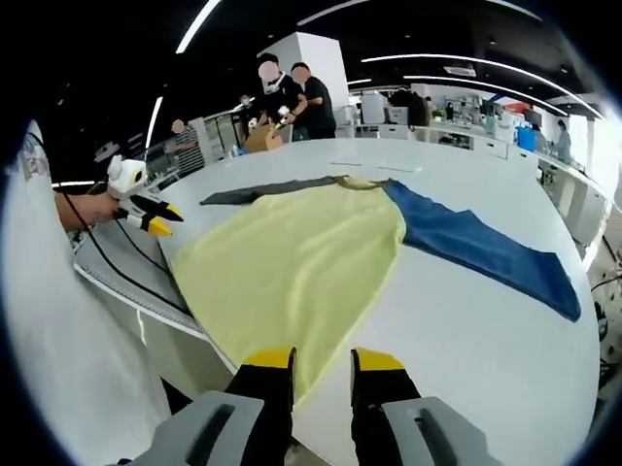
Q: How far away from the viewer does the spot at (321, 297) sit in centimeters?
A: 20.6 cm
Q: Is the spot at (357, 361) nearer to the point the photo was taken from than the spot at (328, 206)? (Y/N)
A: Y
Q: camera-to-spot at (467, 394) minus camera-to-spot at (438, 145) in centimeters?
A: -70.0 cm
